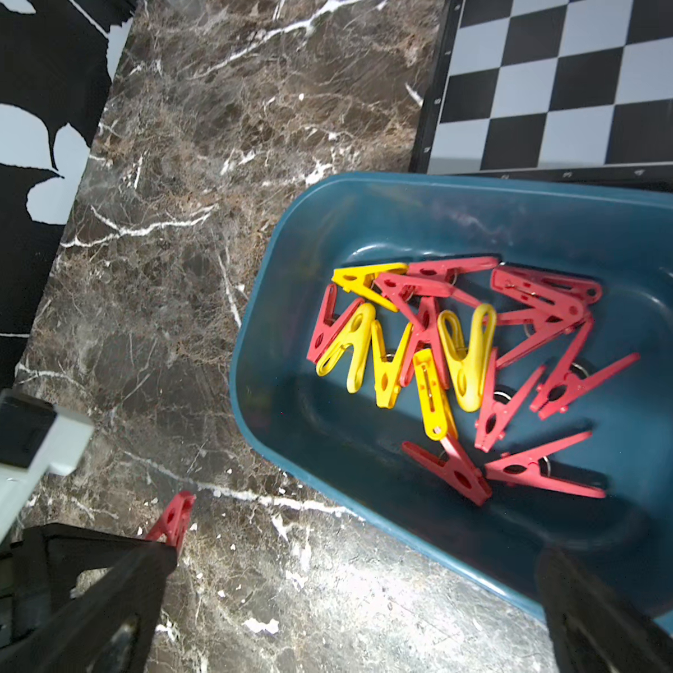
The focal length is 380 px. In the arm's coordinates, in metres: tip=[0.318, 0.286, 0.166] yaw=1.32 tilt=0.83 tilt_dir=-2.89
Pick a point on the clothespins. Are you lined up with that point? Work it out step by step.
Clothespins: at (450, 349)
Going straight down, the gripper lands at: (465, 499)
Error right in the image ≈ -0.003 m
Error up in the image ≈ 0.081 m
Image right, in the arm's axes = (cos(yaw), sin(yaw)) = (cos(1.32), sin(1.32)) = (0.248, 0.969)
Image up, in the arm's axes = (-sin(yaw), cos(yaw)) = (-0.969, 0.248)
Move = error right * image right + error up * image up = -0.003 * (0.248, 0.969) + 0.081 * (-0.969, 0.248) = (-0.079, 0.017) m
New position = tip + move = (0.318, 0.286) + (-0.079, 0.017) = (0.239, 0.303) m
Length of the move = sqrt((-0.079)^2 + 0.017^2) = 0.081 m
Lined up (within 0.02 m)? 0.081 >= 0.02, so no
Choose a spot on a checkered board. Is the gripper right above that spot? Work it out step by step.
Checkered board: at (567, 88)
Going straight down, the gripper lands at: (465, 499)
Error right in the image ≈ 0.074 m
Error up in the image ≈ 0.209 m
Image right, in the arm's axes = (cos(yaw), sin(yaw)) = (cos(1.32), sin(1.32)) = (0.248, 0.969)
Image up, in the arm's axes = (-sin(yaw), cos(yaw)) = (-0.969, 0.248)
Move = error right * image right + error up * image up = 0.074 * (0.248, 0.969) + 0.209 * (-0.969, 0.248) = (-0.184, 0.124) m
New position = tip + move = (0.318, 0.286) + (-0.184, 0.124) = (0.134, 0.410) m
Length of the move = sqrt((-0.184)^2 + 0.124^2) = 0.222 m
Lined up (within 0.02 m)? 0.222 >= 0.02, so no
